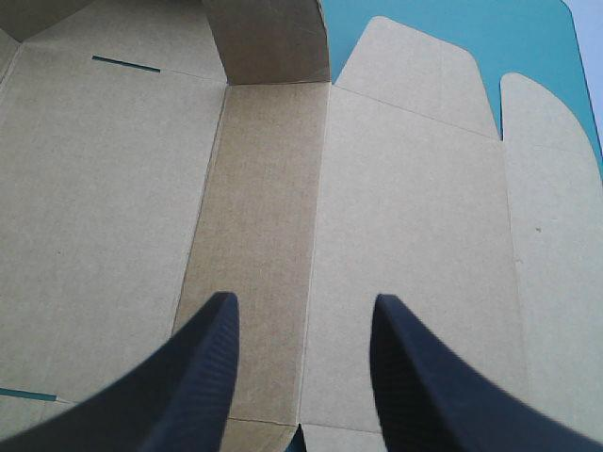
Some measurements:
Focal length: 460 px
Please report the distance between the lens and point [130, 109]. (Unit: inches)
16 inches.
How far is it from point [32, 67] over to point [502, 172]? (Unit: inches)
17 inches.
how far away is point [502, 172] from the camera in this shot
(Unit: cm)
45 centimetres.
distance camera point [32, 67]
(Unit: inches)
16 inches.
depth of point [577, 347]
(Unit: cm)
39 centimetres.
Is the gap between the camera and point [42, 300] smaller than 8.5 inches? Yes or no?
No.
